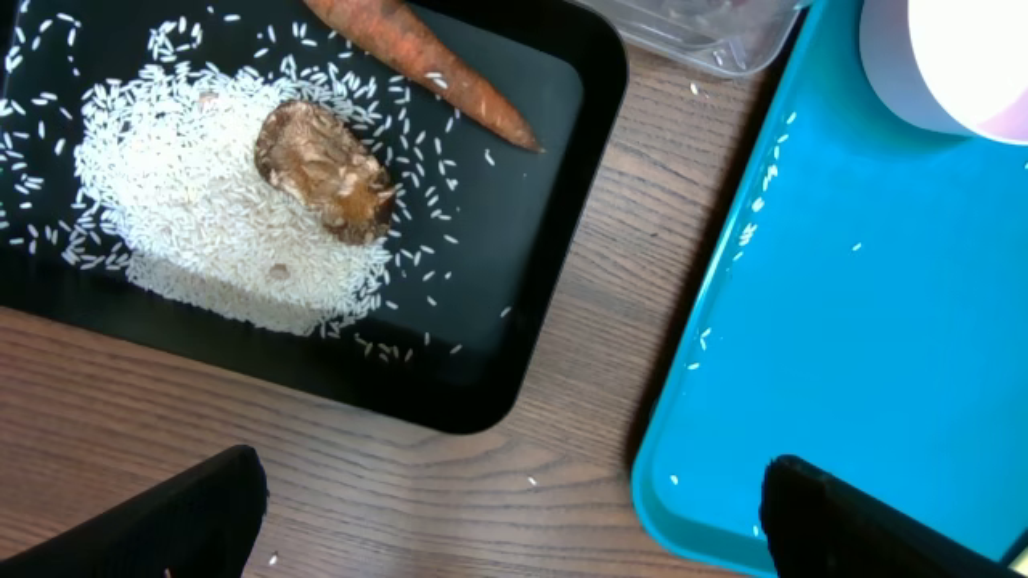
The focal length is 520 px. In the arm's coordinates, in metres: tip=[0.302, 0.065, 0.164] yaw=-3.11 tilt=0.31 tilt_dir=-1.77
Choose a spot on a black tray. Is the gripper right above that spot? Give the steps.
Black tray: at (540, 45)
Where the gripper would land: (488, 307)
Offset right in the image ≈ 0.023 m
Offset up in the image ≈ 0.123 m
Image right, in the arm's axes = (cos(yaw), sin(yaw)) = (cos(-3.11), sin(-3.11)) = (-1.000, -0.032)
Image up, in the arm's axes = (-sin(yaw), cos(yaw)) = (0.032, -1.000)
Move = offset right · image right + offset up · image up = 0.023 · (-1.000, -0.032) + 0.123 · (0.032, -1.000) = (-0.019, -0.124) m
New position = tip + move = (0.302, 0.065) + (-0.019, -0.124) = (0.283, -0.059) m
Distance to move = √((-0.019)² + (-0.124)²) = 0.125 m
Lined up (within 0.02 m)? 0.125 ≥ 0.02, so no
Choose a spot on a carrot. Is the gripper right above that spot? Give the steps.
Carrot: at (379, 23)
Where the gripper would land: (488, 307)
Offset right in the image ≈ -0.046 m
Offset up in the image ≈ 0.125 m
Image right, in the arm's axes = (cos(yaw), sin(yaw)) = (cos(-3.11), sin(-3.11)) = (-1.000, -0.032)
Image up, in the arm's axes = (-sin(yaw), cos(yaw)) = (0.032, -1.000)
Move = offset right · image right + offset up · image up = -0.046 · (-1.000, -0.032) + 0.125 · (0.032, -1.000) = (0.050, -0.124) m
New position = tip + move = (0.302, 0.065) + (0.050, -0.124) = (0.352, -0.059) m
Distance to move = √(0.050² + (-0.124)²) = 0.134 m
Lined up (within 0.02 m)? 0.134 ≥ 0.02, so no
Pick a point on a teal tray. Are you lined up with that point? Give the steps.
Teal tray: at (852, 368)
Where the gripper would land: (488, 307)
Offset right in the image ≈ 0.198 m
Offset up in the image ≈ -0.034 m
Image right, in the arm's axes = (cos(yaw), sin(yaw)) = (cos(-3.11), sin(-3.11)) = (-1.000, -0.032)
Image up, in the arm's axes = (-sin(yaw), cos(yaw)) = (0.032, -1.000)
Move = offset right · image right + offset up · image up = 0.198 · (-1.000, -0.032) + (-0.034) · (0.032, -1.000) = (-0.199, 0.028) m
New position = tip + move = (0.302, 0.065) + (-0.199, 0.028) = (0.103, 0.093) m
Distance to move = √((-0.199)² + 0.028²) = 0.201 m
Lined up (within 0.02 m)? 0.201 ≥ 0.02, so no
